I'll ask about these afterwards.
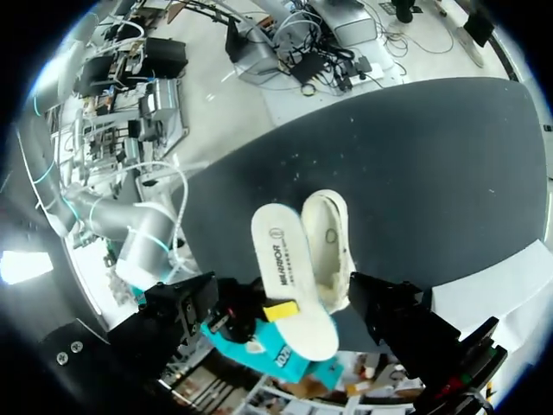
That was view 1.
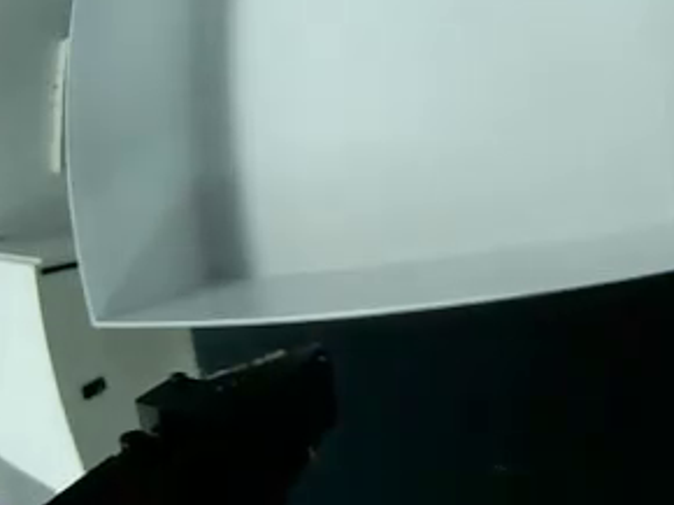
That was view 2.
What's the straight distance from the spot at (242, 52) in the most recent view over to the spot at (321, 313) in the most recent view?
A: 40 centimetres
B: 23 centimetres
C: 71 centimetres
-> B
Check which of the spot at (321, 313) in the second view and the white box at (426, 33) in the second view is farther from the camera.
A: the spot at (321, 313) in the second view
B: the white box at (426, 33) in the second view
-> B
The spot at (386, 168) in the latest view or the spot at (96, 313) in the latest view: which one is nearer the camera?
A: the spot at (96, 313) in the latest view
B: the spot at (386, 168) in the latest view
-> A
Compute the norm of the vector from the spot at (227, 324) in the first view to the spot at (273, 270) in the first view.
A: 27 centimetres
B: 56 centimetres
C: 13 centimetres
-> C
